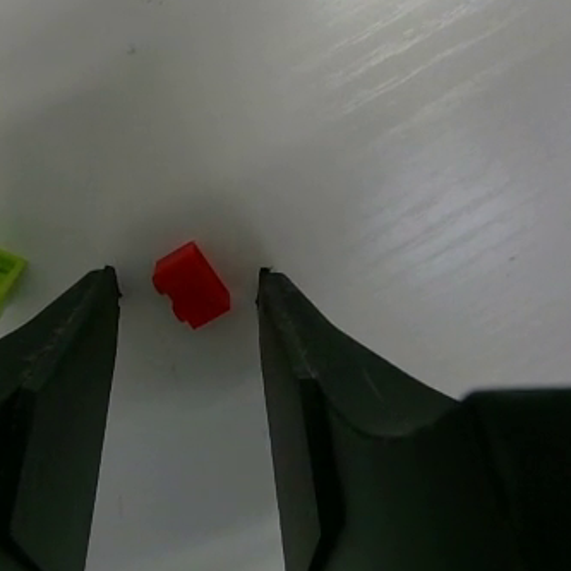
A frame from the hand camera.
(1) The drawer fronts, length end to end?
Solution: I'd need a view that shows the drawer fronts, and this one doesn't.
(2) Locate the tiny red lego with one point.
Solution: (191, 285)
